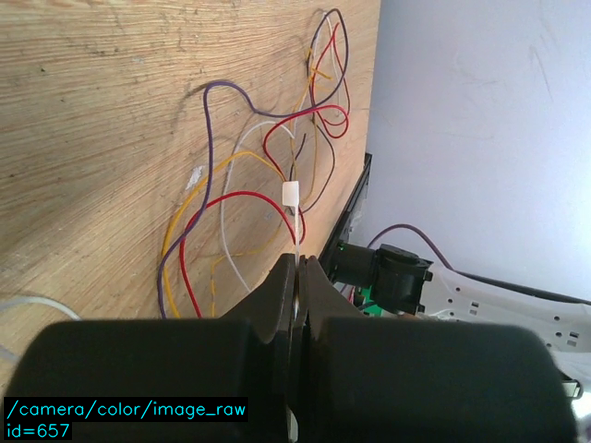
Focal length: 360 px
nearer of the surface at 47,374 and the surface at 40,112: The surface at 47,374
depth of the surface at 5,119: 10.1 cm
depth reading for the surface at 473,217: 77.7 cm
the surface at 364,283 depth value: 54.7 cm
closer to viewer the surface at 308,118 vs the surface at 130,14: The surface at 130,14
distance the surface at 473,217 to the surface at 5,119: 82.1 cm
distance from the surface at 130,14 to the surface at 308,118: 23.1 cm
